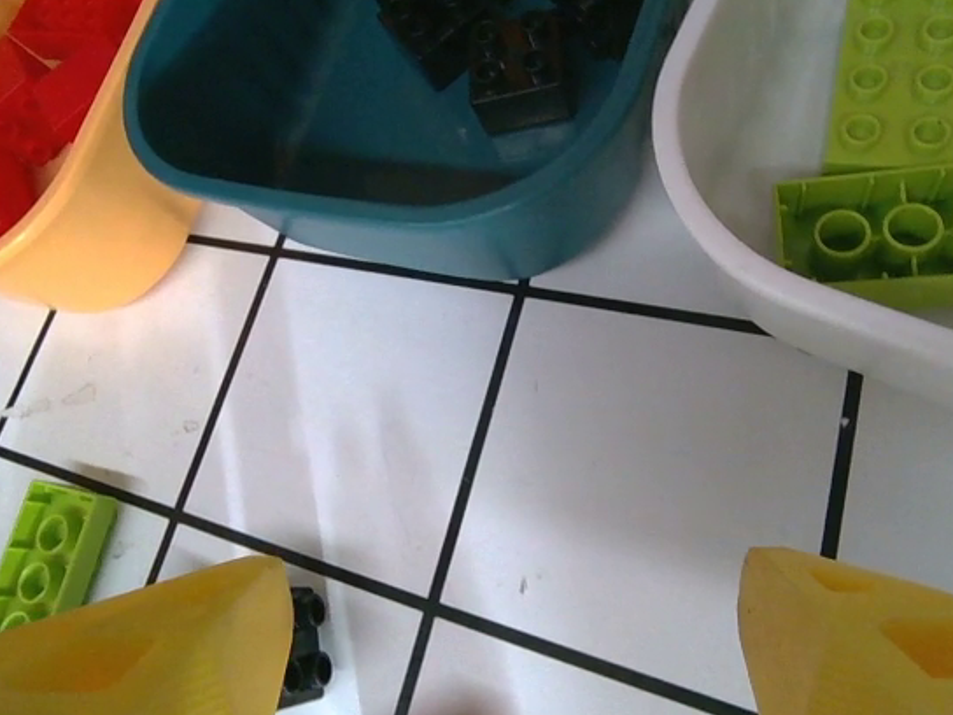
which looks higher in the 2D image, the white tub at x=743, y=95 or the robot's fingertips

the white tub at x=743, y=95

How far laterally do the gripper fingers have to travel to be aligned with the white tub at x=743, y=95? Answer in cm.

right 6.9 cm

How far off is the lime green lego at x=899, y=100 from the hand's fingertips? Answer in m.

0.171 m

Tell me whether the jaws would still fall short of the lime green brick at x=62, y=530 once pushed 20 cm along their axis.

no

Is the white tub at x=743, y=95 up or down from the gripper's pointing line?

up

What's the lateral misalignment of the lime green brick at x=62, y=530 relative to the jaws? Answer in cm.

left 15.5 cm

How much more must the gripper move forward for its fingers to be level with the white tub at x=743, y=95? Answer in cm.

14.1 cm

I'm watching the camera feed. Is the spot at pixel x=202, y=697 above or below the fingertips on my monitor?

below

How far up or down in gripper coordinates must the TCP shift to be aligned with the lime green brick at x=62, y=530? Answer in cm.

down 9.7 cm

